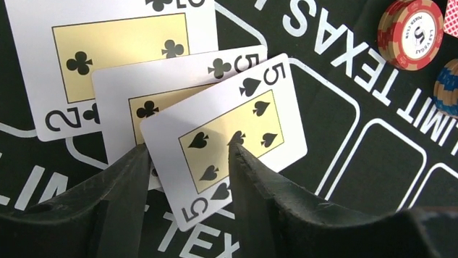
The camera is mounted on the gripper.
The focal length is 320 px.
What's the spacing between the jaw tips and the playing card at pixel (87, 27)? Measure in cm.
8
